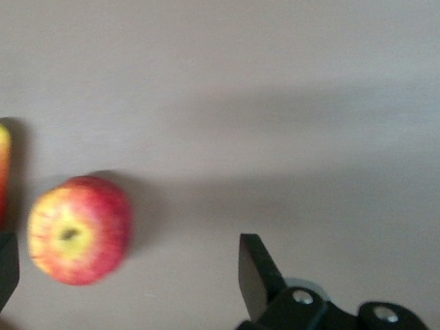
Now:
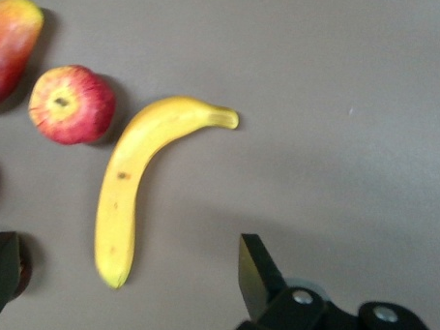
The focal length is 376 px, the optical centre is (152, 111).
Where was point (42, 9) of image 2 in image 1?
[3, 122]
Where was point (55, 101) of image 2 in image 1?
[61, 237]
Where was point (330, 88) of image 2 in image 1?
[362, 97]
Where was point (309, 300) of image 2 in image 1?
on the gripper
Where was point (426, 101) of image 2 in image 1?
out of view
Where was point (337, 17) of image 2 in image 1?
[339, 17]
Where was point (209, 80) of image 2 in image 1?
[225, 136]
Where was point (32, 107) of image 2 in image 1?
[35, 254]
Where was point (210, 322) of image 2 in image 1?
out of view
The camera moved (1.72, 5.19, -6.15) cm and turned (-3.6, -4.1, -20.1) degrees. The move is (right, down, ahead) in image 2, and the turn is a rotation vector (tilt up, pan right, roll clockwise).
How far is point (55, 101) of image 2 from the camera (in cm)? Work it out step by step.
Same point in image 1: (61, 237)
Lens distortion: small
Corrected for the turn = (61, 237) rotated by (3.6, 4.1, 20.1) degrees = (57, 177)
Parallax in y = 177 - 101 = 76 px
Pixels from centre = 177 - 111 = 66 px
Depth = (focal length * move down - pixels from centre * move ahead) / parallax = (376 * 5.19 - 66 * (-6.15)) / 76 = (1951.44 - (-405.9)) / 76 = 2357.34 / 76 = 31.0 cm
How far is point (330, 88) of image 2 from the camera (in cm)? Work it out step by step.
Same point in image 1: (362, 97)
Lens distortion: small
Corrected for the turn = (362, 97) rotated by (3.6, 4.1, 20.1) degrees = (394, 154)
Parallax in y = 154 - 88 = 66 px
Pixels from centre = 154 - 111 = 43 px
Depth = (focal length * move down - pixels from centre * move ahead) / parallax = (376 * 5.19 - 43 * (-6.15)) / 66 = (1951.44 - (-264.45)) / 66 = 2215.89 / 66 = 33.6 cm
